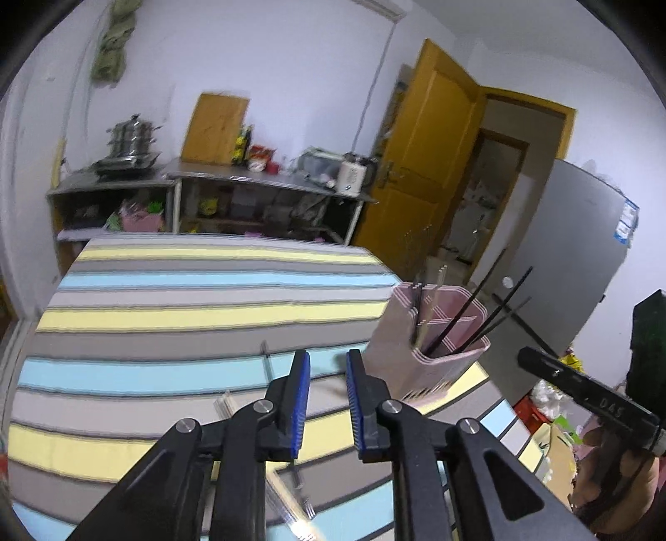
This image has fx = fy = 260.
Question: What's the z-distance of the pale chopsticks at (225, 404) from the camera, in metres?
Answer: 0.248 m

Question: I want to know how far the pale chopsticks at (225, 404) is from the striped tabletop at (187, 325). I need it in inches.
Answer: 5.4 in

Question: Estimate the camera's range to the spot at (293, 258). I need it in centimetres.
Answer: 58.2 cm

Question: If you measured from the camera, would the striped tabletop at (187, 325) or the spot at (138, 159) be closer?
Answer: the striped tabletop at (187, 325)

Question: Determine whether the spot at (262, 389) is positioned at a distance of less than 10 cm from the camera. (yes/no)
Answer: no

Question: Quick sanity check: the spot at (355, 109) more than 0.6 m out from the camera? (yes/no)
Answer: yes

